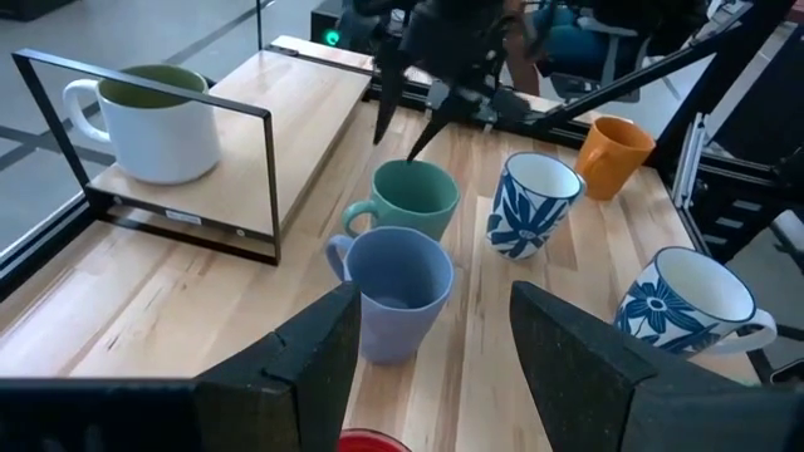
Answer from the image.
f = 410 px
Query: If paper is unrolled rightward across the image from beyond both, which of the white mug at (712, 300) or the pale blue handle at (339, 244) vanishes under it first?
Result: The pale blue handle
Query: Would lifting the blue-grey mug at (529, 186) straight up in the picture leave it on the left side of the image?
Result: No
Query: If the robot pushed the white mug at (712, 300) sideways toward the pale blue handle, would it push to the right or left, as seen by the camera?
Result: Left
